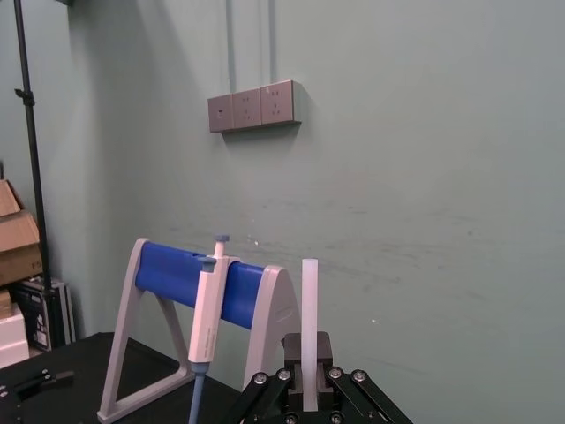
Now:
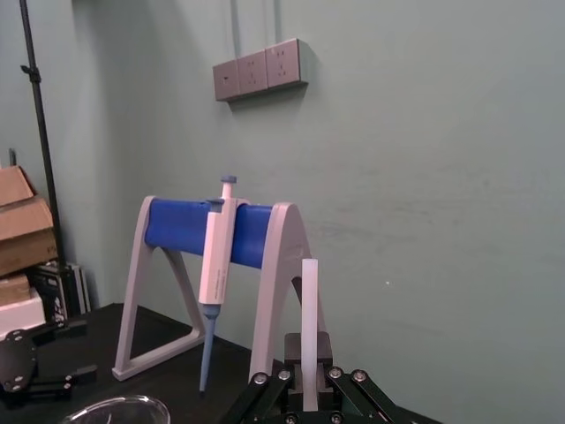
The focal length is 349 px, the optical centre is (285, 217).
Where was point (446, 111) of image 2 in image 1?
[433, 160]
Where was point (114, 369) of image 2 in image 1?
[99, 413]
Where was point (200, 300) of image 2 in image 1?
[190, 358]
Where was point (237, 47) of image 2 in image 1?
[232, 81]
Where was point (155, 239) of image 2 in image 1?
[146, 284]
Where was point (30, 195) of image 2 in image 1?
[17, 210]
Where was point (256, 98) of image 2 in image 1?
[250, 132]
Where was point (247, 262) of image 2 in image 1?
[237, 321]
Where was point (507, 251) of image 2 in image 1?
[489, 298]
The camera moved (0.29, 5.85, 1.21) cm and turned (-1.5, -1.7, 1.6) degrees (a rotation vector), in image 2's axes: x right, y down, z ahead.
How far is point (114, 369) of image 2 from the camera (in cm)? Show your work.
In image 1: (99, 413)
Lens distortion: small
Without the rotation = (99, 413) rotated by (1.5, 1.7, -1.6) degrees = (120, 403)
Shift in y = 403 − 369 = 34 px
Pixels from centre = 403 − 217 = 186 px
Depth = (focal length × move down − pixels from centre × move ahead) / shift = (349 × 5.85 − 186 × 1.21) / 34 = (2041.65 − 225.06) / 34 = 1816.59 / 34 = 53.4 cm
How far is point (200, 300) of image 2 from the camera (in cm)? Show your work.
In image 1: (190, 358)
Lens distortion: small
Without the rotation = (190, 358) rotated by (1.5, 1.7, -1.6) degrees = (206, 349)
Shift in y = 349 − 300 = 49 px
Pixels from centre = 349 − 217 = 132 px
Depth = (focal length × move down − pixels from centre × move ahead) / shift = (349 × 5.85 − 132 × 1.21) / 49 = (2041.65 − 159.72) / 49 = 1881.93 / 49 = 38.4 cm
